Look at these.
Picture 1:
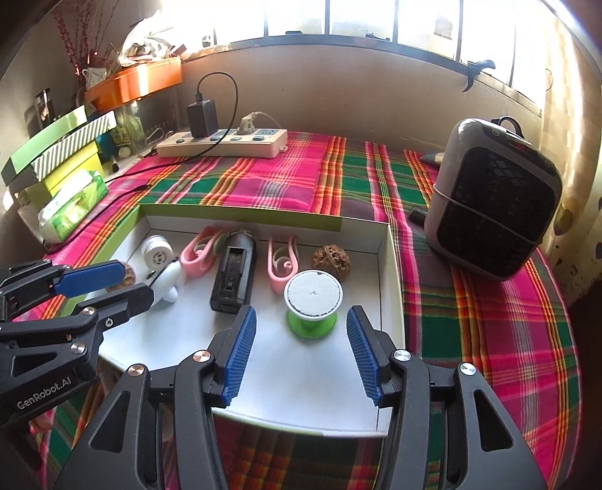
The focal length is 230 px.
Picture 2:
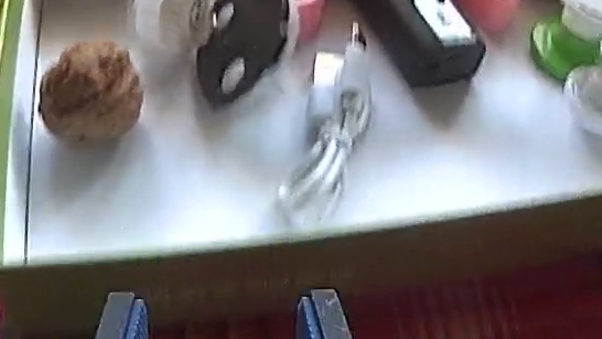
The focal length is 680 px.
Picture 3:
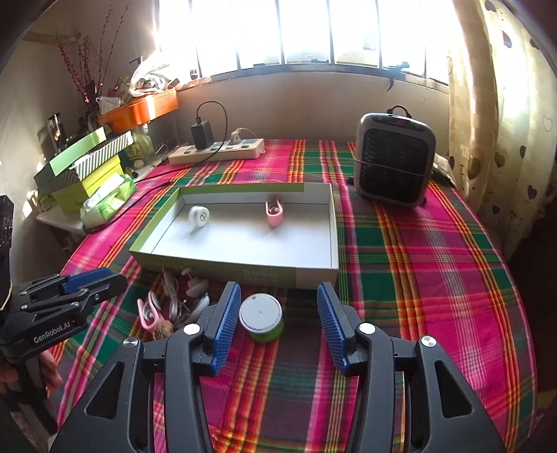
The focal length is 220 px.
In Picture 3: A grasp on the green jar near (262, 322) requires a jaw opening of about 3.4cm.
